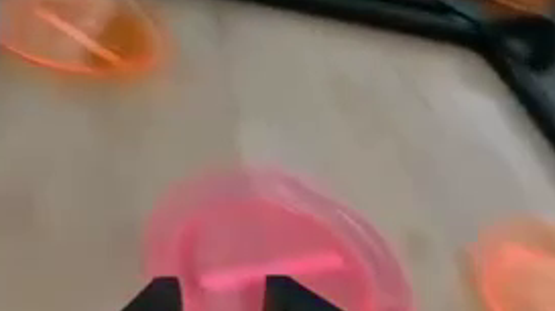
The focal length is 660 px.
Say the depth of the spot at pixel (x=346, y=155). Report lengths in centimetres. 51.4
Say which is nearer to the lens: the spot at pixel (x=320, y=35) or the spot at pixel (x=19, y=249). spot at pixel (x=19, y=249)
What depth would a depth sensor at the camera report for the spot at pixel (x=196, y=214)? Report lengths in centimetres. 40.6
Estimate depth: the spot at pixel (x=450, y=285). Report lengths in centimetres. 43.9
